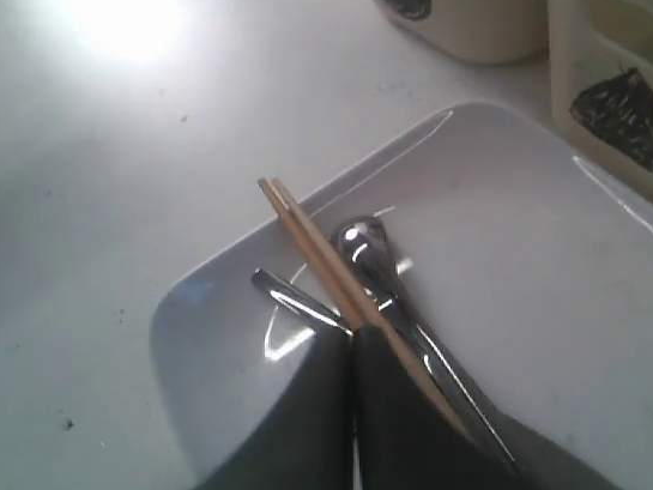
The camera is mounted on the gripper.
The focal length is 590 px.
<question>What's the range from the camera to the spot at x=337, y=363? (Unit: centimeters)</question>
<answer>10.5 cm</answer>
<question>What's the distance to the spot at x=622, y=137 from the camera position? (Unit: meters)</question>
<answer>0.260 m</answer>
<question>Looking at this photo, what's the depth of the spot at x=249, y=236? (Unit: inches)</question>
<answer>12.8 in</answer>
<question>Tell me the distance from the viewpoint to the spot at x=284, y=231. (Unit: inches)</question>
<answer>12.7 in</answer>
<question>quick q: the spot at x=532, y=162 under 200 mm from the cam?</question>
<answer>no</answer>
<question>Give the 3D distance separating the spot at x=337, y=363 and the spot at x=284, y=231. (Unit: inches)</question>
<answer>8.6 in</answer>
